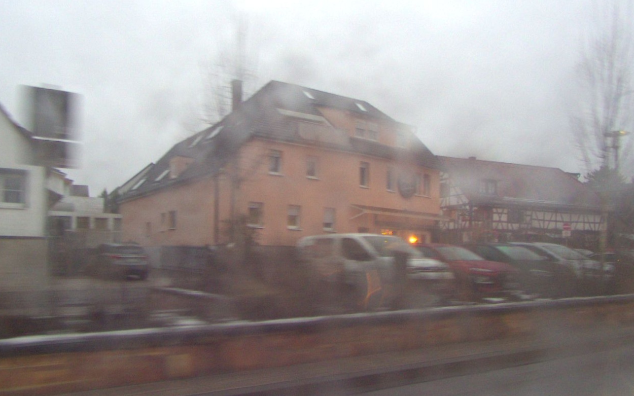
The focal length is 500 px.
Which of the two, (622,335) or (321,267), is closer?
(321,267)

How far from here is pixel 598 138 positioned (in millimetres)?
12087

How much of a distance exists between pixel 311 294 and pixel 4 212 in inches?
554

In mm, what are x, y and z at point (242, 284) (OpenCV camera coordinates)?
(-978, 1088, 6405)

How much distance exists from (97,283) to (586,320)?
28.0 ft

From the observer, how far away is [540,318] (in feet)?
28.3

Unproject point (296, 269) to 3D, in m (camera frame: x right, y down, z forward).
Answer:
(-0.28, 0.95, 6.82)

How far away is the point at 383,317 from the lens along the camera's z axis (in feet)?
21.1

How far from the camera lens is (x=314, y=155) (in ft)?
89.9

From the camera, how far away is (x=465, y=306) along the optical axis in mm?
7522

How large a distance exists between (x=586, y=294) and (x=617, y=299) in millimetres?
953

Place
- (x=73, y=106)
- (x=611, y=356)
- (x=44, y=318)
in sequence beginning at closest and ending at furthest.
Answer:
1. (x=44, y=318)
2. (x=73, y=106)
3. (x=611, y=356)

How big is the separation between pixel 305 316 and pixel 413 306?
75.7 inches

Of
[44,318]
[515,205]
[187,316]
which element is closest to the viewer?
[44,318]

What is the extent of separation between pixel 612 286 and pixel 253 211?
1442 cm

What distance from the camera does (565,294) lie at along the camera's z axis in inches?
381

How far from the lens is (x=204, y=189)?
2459 centimetres

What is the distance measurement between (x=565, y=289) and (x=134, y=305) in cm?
843

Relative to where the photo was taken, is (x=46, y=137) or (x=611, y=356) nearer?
(x=46, y=137)

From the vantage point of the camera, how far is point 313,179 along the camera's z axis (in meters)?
27.0

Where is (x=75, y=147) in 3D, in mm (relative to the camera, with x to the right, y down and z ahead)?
(-3072, -628, 6128)

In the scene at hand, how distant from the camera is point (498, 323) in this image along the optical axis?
7.89 meters

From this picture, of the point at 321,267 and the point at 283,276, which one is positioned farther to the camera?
the point at 321,267
